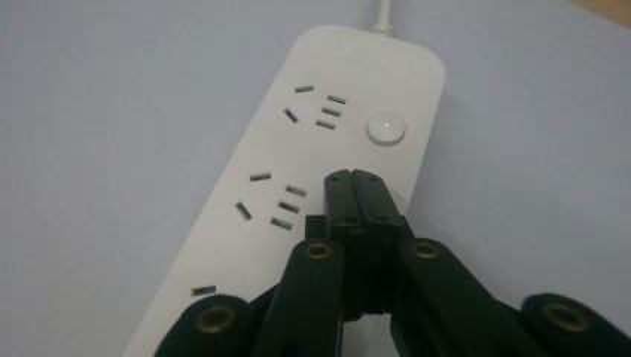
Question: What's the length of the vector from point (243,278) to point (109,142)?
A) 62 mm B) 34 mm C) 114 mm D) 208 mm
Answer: C

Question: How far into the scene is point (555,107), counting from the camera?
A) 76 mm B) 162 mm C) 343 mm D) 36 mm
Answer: B

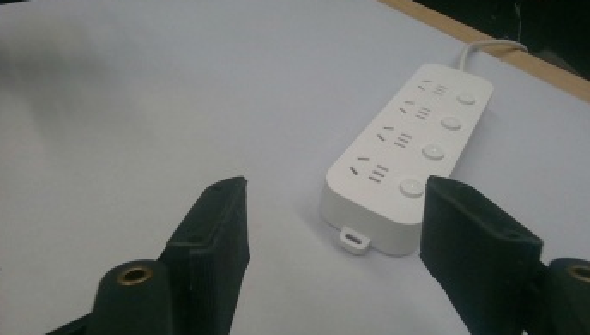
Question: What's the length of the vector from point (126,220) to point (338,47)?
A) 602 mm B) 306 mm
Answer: B

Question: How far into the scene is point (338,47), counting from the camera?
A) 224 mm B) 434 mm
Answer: B

